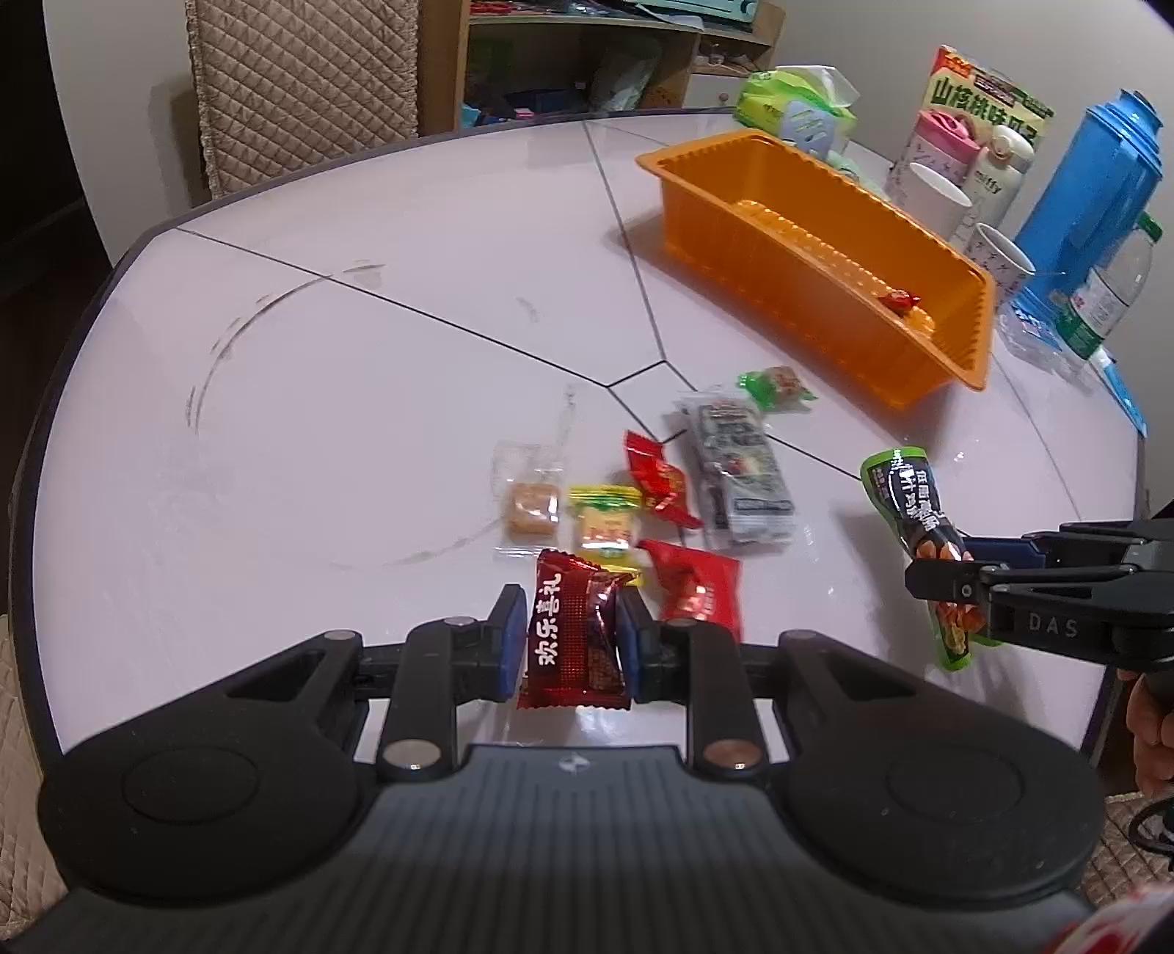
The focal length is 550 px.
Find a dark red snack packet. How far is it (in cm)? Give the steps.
Position in the image: (662, 481)
Edge pixels: (639, 434), (680, 526)
Apparent size = √((680 − 639)² + (526 − 434)²) = 101 px
True size ≈ 4.6 cm
Depth = focal length × true size ÷ apparent size = 550 × 4.6 ÷ 101 = 25.0 cm
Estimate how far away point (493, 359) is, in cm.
29.9
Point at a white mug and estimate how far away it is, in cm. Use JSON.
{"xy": [988, 246], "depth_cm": 42.2}
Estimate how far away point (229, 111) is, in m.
0.669
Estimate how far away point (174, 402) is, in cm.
25.1
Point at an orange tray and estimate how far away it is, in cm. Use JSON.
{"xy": [800, 273], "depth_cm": 31.2}
